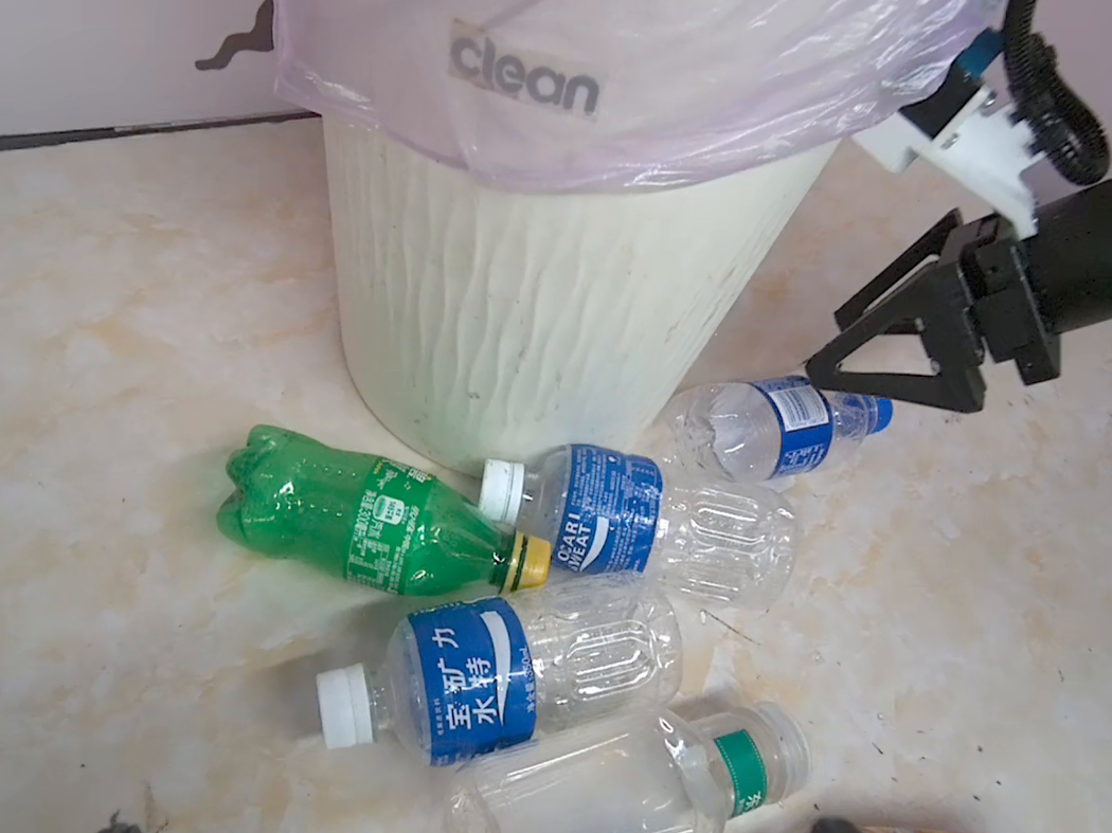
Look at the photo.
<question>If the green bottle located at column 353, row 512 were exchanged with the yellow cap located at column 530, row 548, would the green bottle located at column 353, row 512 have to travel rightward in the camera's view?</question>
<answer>yes</answer>
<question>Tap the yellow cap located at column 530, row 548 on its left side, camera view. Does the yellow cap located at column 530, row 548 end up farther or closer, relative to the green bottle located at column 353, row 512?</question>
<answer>farther</answer>
